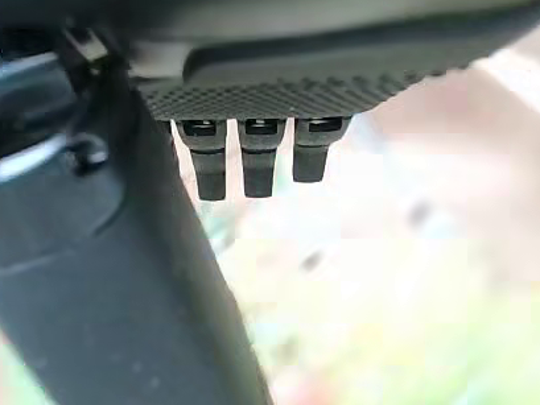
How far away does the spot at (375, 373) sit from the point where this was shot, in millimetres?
188 millimeters from the camera.

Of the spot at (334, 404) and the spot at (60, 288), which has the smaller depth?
The spot at (60, 288) is in front.

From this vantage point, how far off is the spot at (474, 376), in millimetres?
Roughly 173 millimeters from the viewpoint.

